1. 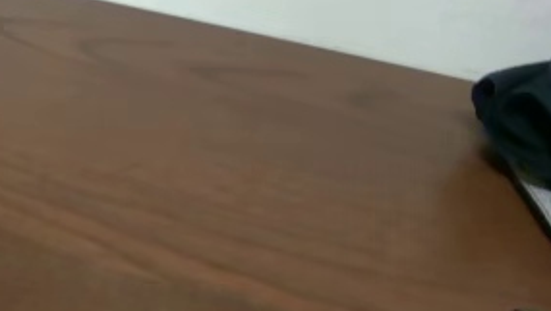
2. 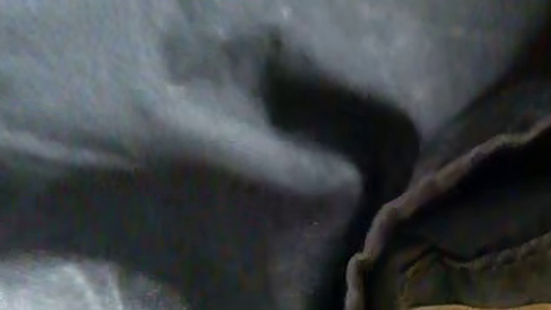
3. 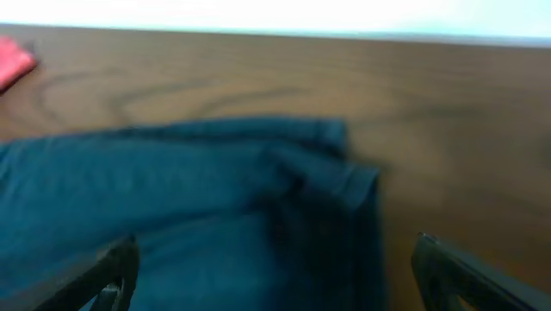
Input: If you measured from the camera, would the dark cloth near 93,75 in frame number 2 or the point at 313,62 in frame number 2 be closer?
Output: The point at 313,62 in frame number 2.
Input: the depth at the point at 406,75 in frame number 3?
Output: It's 0.214 meters away.
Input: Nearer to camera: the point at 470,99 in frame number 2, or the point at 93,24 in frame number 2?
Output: The point at 470,99 in frame number 2, it seems.
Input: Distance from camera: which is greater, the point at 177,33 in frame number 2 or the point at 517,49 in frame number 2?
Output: It's the point at 177,33 in frame number 2.
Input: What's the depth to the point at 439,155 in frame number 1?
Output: It's about 0.491 meters away.
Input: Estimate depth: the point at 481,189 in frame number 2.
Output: Depth: 0.120 meters.
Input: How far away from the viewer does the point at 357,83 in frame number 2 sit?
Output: It's about 0.119 meters away.
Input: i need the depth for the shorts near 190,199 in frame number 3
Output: It's roughly 0.200 meters from the lens.
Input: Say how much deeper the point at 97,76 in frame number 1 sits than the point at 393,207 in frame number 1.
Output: By about 0.069 meters.
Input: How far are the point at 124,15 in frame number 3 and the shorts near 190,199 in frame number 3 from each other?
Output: I'd say 0.244 meters.
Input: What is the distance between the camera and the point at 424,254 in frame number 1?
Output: I'd estimate 0.390 meters.
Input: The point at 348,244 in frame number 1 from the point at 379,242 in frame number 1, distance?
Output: Approximately 0.021 meters.
